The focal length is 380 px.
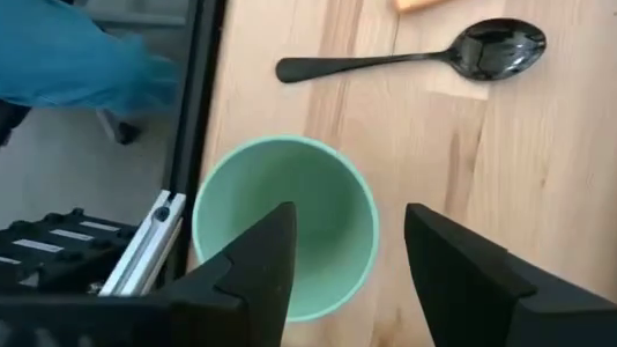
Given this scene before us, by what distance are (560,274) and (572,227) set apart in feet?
0.105

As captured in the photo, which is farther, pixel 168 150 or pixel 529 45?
pixel 168 150

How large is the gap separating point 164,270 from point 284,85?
15.2cm

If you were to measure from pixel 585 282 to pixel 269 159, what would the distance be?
223mm

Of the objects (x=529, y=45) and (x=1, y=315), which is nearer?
(x=1, y=315)

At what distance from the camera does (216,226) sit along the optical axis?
0.174 m

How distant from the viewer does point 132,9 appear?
3.095 ft

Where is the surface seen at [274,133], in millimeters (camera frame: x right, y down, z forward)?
(-23, -28, 259)

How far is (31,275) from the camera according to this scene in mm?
294

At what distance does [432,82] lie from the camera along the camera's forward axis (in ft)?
0.803

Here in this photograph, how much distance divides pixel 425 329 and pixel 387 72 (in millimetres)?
176

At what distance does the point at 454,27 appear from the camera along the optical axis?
240mm

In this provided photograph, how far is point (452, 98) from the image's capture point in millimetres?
244

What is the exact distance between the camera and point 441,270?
0.271ft

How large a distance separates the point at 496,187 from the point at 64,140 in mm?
1075

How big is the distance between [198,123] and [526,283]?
0.236 meters

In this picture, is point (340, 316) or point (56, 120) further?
point (56, 120)

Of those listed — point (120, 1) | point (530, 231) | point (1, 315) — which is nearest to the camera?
point (1, 315)

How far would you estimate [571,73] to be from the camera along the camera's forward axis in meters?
0.235

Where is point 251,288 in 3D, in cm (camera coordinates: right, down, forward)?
(-1.0, 2.0, 6.5)

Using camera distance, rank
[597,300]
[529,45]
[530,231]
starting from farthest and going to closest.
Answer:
[530,231] > [529,45] > [597,300]

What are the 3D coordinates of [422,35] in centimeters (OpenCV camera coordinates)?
(7.6, -9.2, 24.3)

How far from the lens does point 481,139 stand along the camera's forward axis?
0.800 ft
